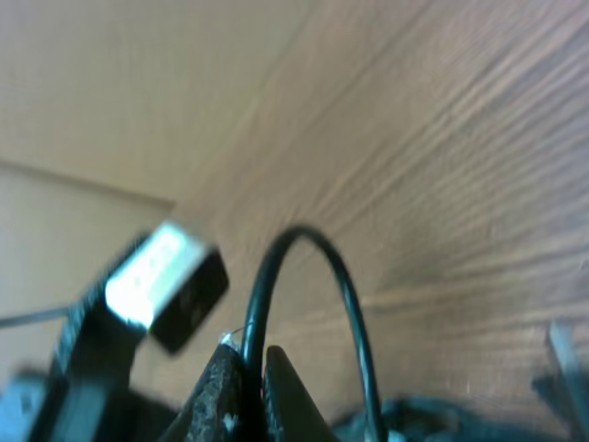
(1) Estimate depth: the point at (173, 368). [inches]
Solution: 28.4 in.
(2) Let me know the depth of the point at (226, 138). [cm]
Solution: 69.9 cm.
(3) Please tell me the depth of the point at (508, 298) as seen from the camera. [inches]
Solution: 8.6 in.
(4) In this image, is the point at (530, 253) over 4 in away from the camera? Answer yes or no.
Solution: Yes.
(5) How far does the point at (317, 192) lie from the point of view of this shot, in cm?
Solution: 40.4 cm.
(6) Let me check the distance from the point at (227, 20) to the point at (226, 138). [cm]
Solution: 22.8 cm.
